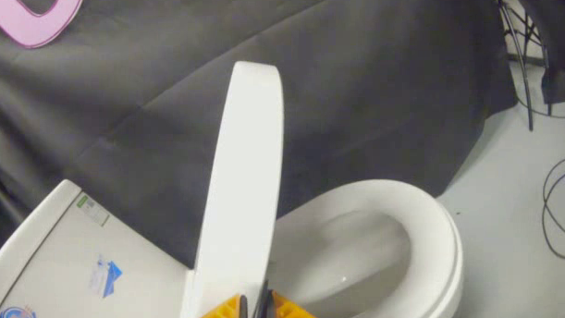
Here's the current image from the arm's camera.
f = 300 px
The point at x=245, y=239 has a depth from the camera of 13.3 cm.
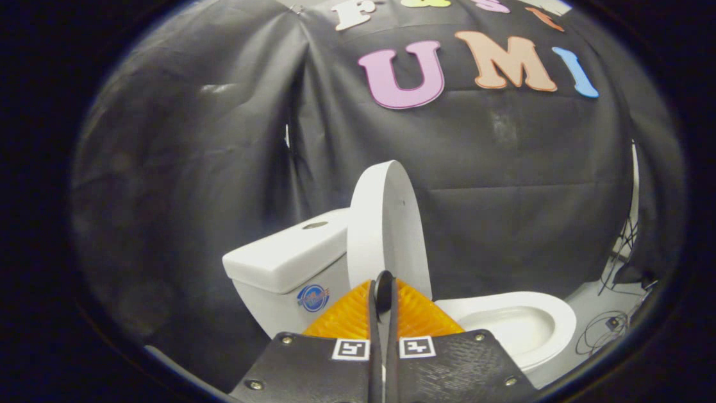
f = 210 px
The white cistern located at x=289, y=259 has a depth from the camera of 19.8 cm.
